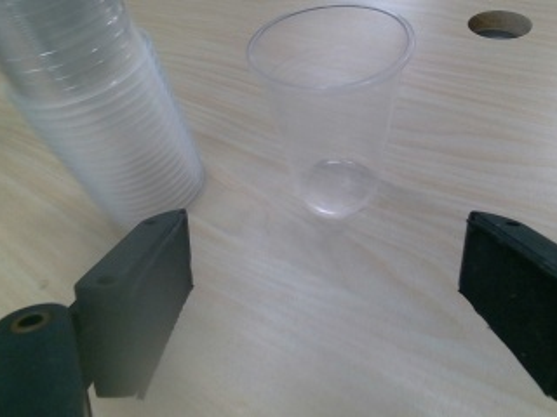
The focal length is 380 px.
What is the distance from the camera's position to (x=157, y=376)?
0.176m

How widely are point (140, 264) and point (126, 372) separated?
0.020 meters

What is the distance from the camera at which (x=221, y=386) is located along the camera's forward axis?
0.169 meters

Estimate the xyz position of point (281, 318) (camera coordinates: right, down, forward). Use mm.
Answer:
(1, 54, 184)

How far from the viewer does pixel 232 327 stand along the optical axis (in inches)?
7.28

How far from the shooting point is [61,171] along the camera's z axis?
0.923ft

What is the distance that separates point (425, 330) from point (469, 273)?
85 millimetres

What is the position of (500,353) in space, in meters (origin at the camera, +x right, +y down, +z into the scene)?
(0.095, 0.062, 0.157)

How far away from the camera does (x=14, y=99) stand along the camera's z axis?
0.560 feet

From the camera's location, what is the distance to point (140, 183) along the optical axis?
0.673 feet

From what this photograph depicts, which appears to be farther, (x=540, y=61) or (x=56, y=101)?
(x=540, y=61)

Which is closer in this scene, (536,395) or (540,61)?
(536,395)

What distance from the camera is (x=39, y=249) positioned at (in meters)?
0.237

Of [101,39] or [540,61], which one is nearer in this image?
[101,39]

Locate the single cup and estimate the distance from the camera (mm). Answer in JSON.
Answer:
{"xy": [333, 96], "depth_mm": 150}

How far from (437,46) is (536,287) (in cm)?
29.1

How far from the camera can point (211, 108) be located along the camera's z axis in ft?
0.984

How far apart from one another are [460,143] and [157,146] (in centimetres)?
18.2
